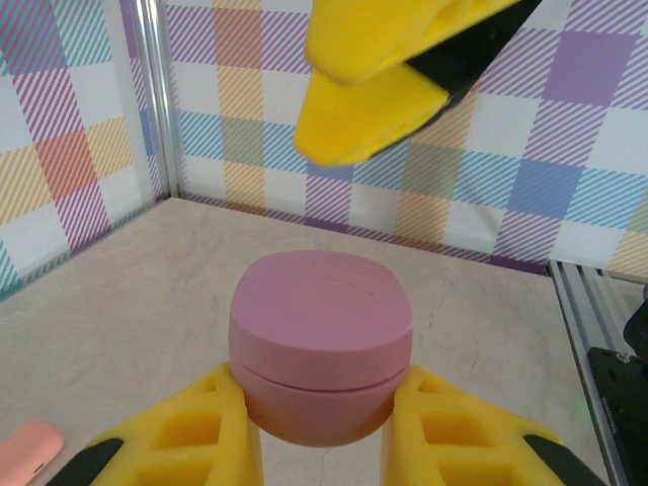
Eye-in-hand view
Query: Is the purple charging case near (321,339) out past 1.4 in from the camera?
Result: yes
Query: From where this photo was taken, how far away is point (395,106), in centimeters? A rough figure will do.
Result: 15 cm
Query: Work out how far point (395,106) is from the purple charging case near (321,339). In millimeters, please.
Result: 109 mm
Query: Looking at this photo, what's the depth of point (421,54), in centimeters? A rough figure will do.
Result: 16 cm
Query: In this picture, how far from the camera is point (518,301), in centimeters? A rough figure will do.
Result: 57 cm
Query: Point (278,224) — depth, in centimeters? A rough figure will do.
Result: 73 cm
